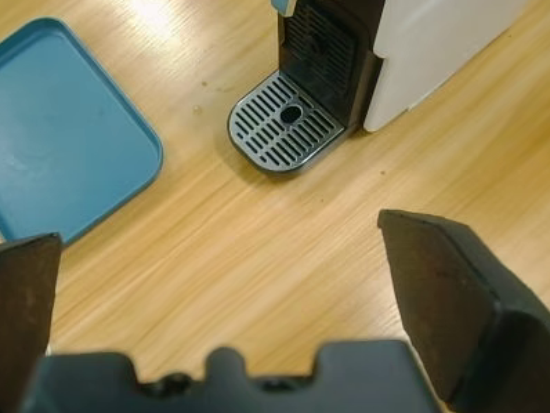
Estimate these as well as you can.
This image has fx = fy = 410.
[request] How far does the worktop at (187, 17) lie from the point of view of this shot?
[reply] About 44 cm
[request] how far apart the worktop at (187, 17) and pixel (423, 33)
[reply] About 25 cm
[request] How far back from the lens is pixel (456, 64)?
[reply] About 39 cm
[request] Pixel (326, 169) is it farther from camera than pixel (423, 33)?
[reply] Yes
